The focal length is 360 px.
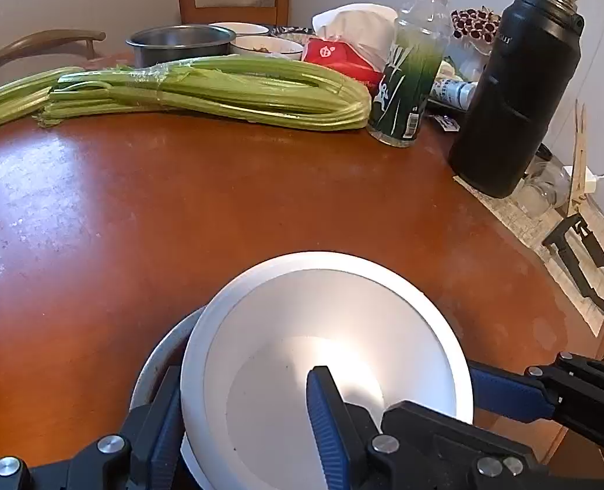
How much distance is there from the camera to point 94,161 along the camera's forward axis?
0.304 meters

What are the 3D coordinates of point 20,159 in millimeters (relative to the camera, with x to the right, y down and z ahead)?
(-296, -103, 290)

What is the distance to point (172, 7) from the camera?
1078 mm

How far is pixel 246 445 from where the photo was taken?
123 mm

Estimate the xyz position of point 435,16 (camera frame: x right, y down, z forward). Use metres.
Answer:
(0.152, -0.249, 0.311)

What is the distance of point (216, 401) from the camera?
0.110 meters

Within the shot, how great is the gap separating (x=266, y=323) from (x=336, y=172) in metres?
0.244

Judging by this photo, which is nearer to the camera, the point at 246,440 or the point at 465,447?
the point at 465,447

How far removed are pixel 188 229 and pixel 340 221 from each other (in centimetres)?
12.6

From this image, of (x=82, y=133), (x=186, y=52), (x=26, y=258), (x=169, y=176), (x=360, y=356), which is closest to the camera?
(x=360, y=356)

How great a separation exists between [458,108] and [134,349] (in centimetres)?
59.2

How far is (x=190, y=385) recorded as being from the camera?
9.8cm

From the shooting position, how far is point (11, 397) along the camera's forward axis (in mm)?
142

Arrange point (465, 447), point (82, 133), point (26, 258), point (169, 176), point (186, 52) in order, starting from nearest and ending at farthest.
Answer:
point (465, 447) < point (26, 258) < point (169, 176) < point (82, 133) < point (186, 52)

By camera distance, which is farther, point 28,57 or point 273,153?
point 28,57

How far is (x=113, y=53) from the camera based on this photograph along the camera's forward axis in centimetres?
105.4

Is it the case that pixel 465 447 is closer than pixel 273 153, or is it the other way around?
pixel 465 447

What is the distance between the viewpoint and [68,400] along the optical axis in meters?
0.154

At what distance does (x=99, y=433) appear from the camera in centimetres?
14.7

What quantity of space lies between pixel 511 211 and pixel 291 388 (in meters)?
0.384

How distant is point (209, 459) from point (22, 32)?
4.525 feet

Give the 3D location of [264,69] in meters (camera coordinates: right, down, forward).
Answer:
(-0.036, -0.205, 0.377)

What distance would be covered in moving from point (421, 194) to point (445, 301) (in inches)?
5.47
